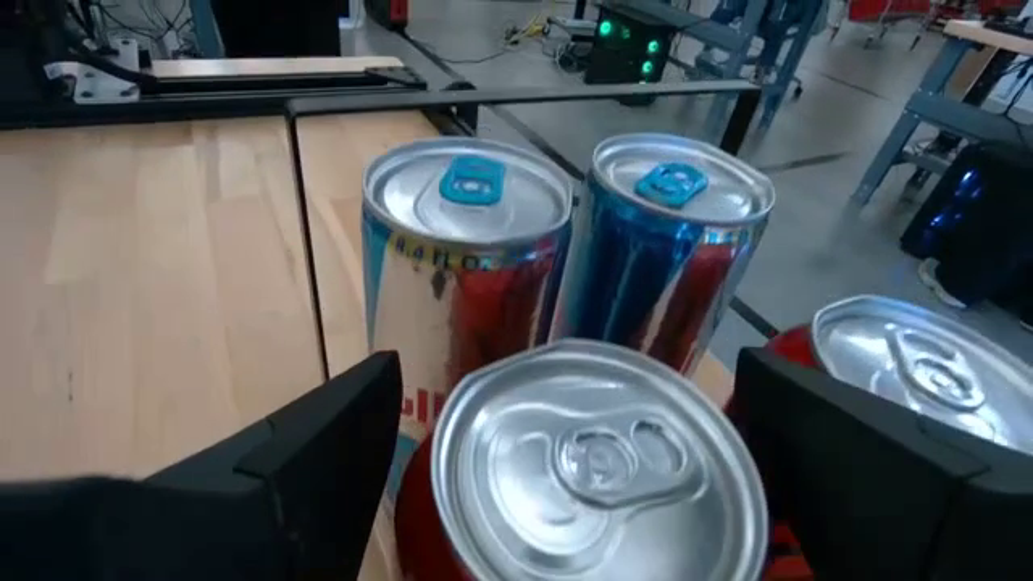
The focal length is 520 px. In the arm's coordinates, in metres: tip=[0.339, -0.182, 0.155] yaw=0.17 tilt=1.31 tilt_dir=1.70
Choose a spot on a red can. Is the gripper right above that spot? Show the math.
Red can: at (581, 468)
Spot straight below the gripper: (563, 379)
Gap right in the image ≈ -0.002 m
Gap up in the image ≈ -0.027 m
Image right, in the arm's axes = (cos(yaw), sin(yaw)) = (cos(0.17), sin(0.17)) = (0.986, 0.169)
Image up, in the arm's axes = (-sin(yaw), cos(yaw)) = (-0.169, 0.986)
Move = gap right × image right + gap up × image up = -0.002 × (0.986, 0.169) + (-0.027) × (-0.169, 0.986) = (0.003, -0.027) m
Goal = tip + move = (0.339, -0.182) + (0.003, -0.027) = (0.342, -0.209) m
Length of the move = √(0.003² + (-0.027)²) = 0.027 m
Lined up (within 0.02 m)? 0.027 ≥ 0.02, so no
